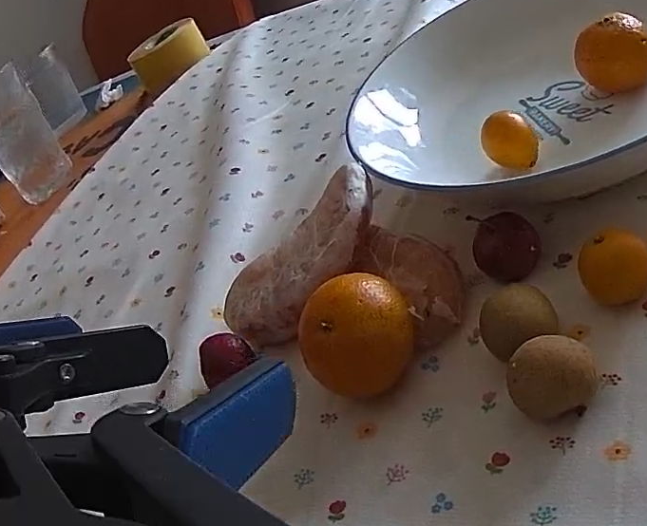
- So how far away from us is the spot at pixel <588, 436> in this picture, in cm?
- About 19.8 centimeters
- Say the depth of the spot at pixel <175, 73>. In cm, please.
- About 69.5 centimeters
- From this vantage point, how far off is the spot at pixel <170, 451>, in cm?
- About 8.7 centimeters
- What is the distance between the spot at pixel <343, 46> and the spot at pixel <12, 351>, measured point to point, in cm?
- About 42.1 centimeters
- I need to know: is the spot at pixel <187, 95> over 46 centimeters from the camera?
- Yes
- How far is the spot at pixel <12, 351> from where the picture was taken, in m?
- About 0.194 meters
